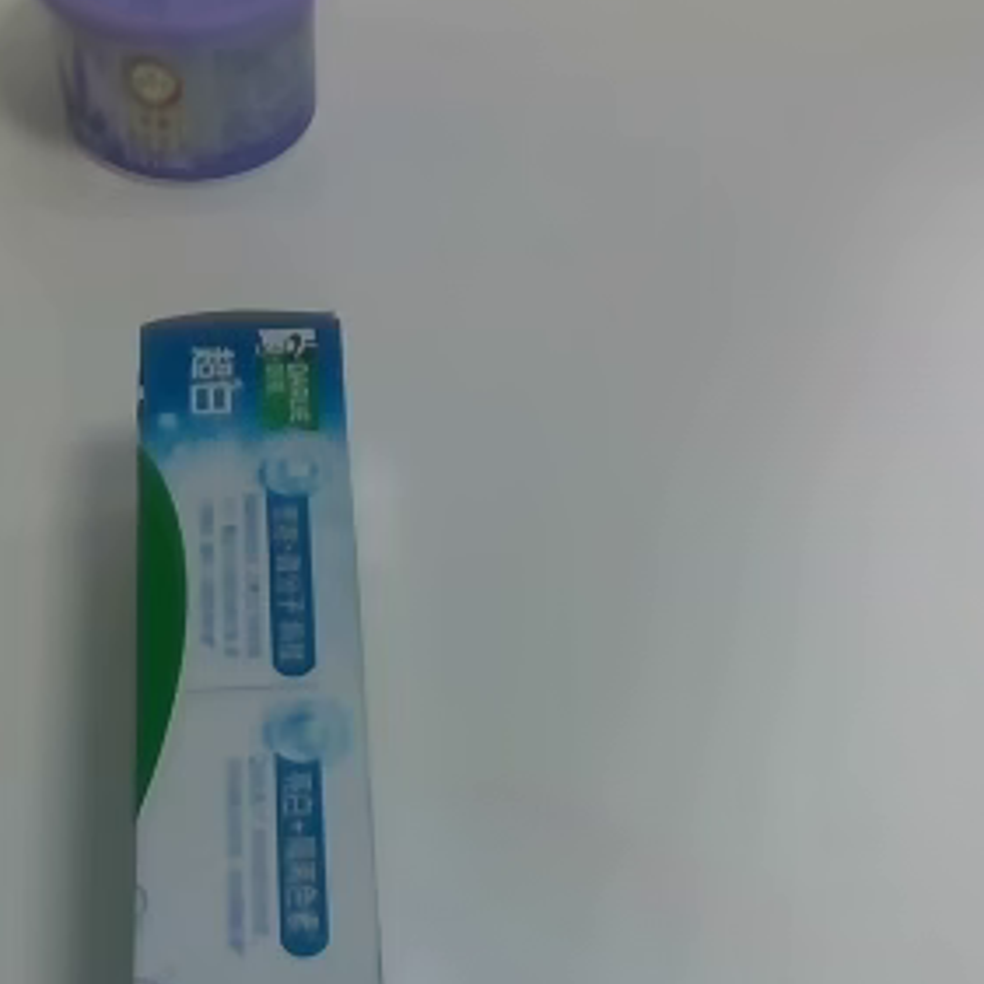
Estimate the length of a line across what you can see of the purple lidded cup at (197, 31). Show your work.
Actual size ≈ 5.9 cm
Opposite edges: (64, 31), (313, 31)
Size in pixels = 313 - 64 = 249 px
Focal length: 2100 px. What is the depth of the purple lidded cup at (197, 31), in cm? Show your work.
Distance from the camera = focal length · actual size / size in pixels = 2100 · 5.9 / 249 = 49.8 cm
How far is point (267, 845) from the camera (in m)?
0.350
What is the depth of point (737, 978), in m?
0.396
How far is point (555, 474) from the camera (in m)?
0.477
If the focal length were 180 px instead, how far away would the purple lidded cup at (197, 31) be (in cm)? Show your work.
Distance from the camera = focal length · actual size / size in pixels = 180 · 5.9 / 249 = 4.3 cm
